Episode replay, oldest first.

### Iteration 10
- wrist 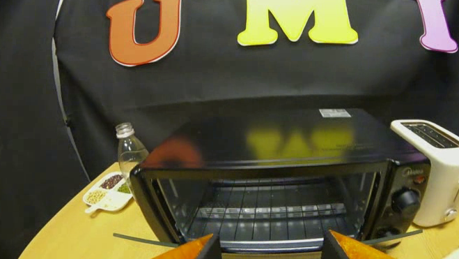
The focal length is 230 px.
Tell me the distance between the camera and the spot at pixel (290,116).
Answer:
Estimated at 336 mm.
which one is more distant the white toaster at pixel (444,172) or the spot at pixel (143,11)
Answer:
My answer is the spot at pixel (143,11).
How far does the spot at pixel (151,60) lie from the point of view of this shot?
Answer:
Close to 649 mm.

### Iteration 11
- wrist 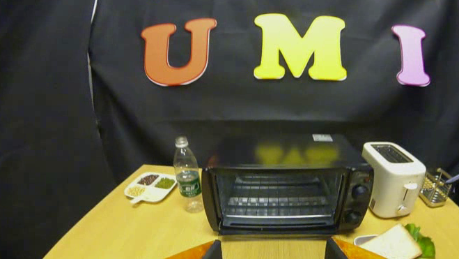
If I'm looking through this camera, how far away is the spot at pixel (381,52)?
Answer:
Its depth is about 669 mm.
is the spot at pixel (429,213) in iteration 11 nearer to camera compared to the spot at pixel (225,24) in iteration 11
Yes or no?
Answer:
Yes.
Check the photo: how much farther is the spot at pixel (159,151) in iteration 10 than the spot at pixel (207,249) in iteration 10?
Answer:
The gap is 138 mm.
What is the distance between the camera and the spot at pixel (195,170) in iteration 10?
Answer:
209 mm, roughly.
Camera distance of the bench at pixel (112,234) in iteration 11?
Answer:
450 mm from the camera.
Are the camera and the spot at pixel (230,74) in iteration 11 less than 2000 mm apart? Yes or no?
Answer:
Yes.
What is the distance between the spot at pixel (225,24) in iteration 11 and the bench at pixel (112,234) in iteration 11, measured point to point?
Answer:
The distance is about 860 mm.
